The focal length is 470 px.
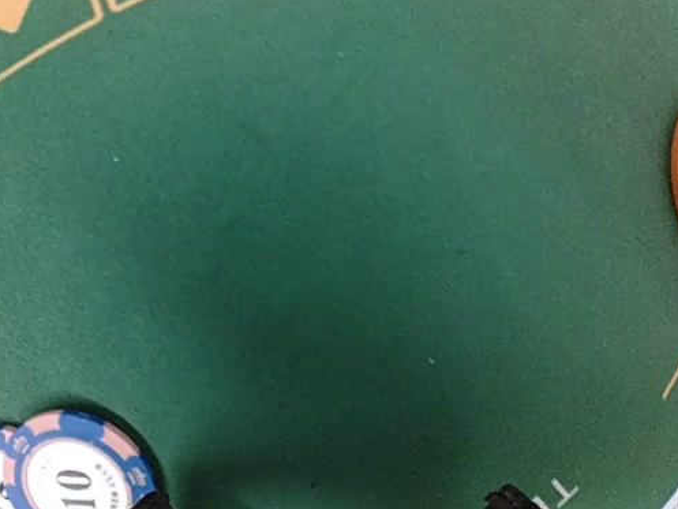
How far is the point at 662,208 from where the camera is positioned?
0.327ft

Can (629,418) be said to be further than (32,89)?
Yes

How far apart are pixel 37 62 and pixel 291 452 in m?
0.105

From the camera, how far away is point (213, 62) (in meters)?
0.087

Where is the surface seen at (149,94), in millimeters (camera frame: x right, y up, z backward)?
(-39, 33, -87)

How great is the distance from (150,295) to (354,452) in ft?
0.183

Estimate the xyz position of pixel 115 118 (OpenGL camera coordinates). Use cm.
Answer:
(-4.6, 2.9, -8.6)

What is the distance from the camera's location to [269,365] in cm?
9.4

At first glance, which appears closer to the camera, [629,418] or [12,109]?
[12,109]

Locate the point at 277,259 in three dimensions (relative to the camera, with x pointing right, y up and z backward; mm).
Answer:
(-12, -1, -92)

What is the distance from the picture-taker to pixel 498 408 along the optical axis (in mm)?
100

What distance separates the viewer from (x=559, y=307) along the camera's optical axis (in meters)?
0.099

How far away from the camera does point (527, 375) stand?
100 mm

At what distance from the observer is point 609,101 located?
96 mm

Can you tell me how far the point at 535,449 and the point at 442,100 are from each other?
0.085m

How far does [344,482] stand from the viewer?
98mm

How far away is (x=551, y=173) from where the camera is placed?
9.6 cm

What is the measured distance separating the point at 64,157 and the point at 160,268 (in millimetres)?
33

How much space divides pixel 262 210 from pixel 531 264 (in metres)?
0.059

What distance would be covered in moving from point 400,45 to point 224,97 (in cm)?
3.8
